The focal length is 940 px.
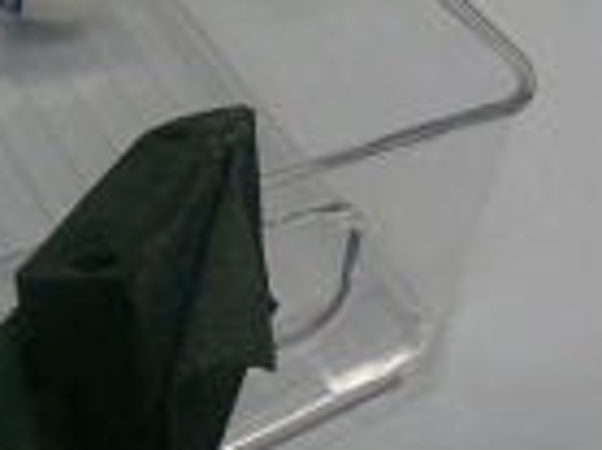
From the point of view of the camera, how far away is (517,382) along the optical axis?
0.657 ft

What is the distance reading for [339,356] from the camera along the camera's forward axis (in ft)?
0.595

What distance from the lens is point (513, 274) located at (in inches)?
8.75

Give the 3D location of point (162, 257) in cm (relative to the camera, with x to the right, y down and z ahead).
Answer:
(-1.1, 0.3, 8.3)

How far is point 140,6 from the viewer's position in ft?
0.921

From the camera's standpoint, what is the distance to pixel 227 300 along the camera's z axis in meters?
0.098

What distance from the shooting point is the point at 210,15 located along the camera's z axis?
10.75 inches

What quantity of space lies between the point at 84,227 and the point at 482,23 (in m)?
0.092

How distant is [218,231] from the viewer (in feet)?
0.321

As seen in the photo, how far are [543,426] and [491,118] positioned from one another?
3.21 inches

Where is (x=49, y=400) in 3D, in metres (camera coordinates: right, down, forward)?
(-0.019, 0.014, 0.077)

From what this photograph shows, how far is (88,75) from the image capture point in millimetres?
258

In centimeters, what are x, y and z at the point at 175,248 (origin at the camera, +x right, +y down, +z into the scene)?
(-1.1, 0.2, 8.7)

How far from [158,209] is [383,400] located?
11.7cm

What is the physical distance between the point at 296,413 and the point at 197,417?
0.102 metres

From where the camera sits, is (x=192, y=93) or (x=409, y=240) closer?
(x=409, y=240)

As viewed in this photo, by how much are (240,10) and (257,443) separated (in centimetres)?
11.6

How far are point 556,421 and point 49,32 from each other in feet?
0.559

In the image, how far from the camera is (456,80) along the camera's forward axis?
0.167 metres
